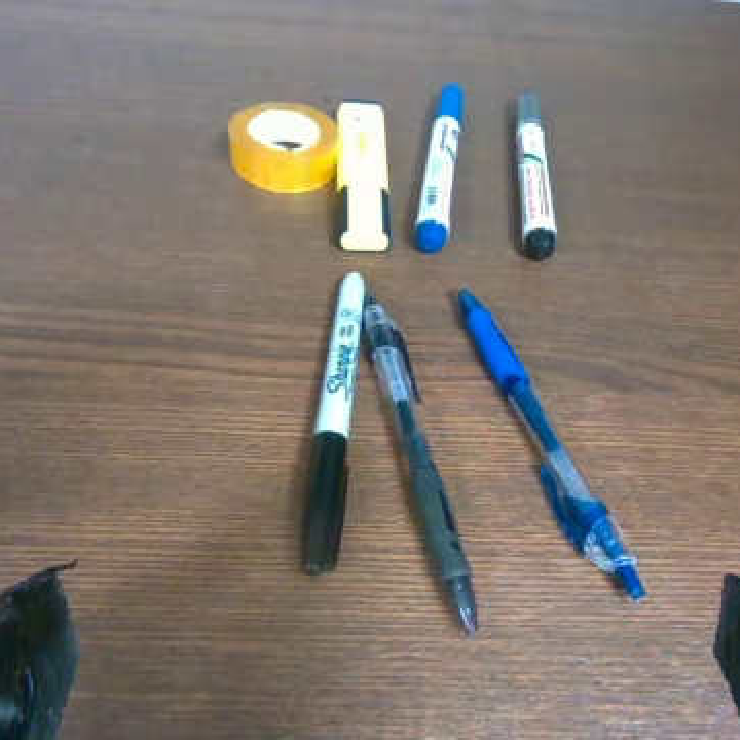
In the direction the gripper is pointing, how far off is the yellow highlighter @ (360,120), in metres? 0.311
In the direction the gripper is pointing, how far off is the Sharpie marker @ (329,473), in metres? 0.121
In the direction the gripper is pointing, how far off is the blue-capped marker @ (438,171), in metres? 0.276
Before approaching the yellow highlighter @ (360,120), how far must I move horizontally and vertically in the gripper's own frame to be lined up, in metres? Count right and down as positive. (-0.025, -0.043)
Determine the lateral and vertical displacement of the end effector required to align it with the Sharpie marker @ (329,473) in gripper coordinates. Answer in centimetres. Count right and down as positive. (-2.6, 5.7)
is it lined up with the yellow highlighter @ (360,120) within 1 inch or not no
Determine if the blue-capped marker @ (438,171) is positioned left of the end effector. no
